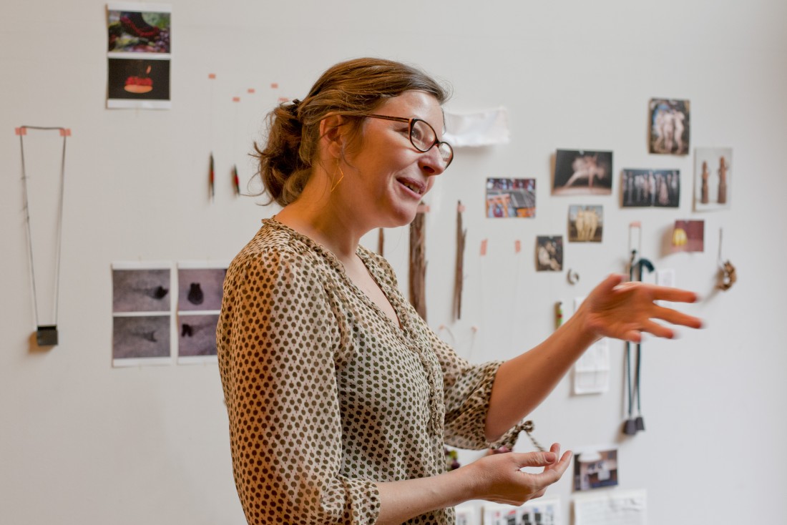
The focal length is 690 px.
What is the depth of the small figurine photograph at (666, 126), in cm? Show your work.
Edge pixels: (668, 98), (668, 154)
True size ≈ 19.3 cm
Size in the image = 154 - 98 = 56 px
Depth = focal length * true size / size in the image = 690 * 19.3 / 56 = 237.8 cm
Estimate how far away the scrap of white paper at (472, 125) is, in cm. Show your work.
Edge pixels: (443, 136), (509, 130)
True size ≈ 20.8 cm
Size in the image = sqrt((509 - 443)^2 + (136 - 130)^2) = 66 px
Depth = focal length * true size / size in the image = 690 * 20.8 / 66 = 217.5 cm
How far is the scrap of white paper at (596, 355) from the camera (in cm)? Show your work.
Edge pixels: (583, 298), (581, 395)
True size ≈ 32.9 cm
Size in the image = sqrt((583 - 581)^2 + (395 - 298)^2) = 97 px
Depth = focal length * true size / size in the image = 690 * 32.9 / 97 = 234.0 cm
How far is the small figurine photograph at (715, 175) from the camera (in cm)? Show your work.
Edge pixels: (713, 147), (712, 210)
True size ≈ 22.1 cm
Size in the image = sqrt((713 - 712)^2 + (210 - 147)^2) = 63 px
Depth = focal length * true size / size in the image = 690 * 22.1 / 63 = 242.0 cm
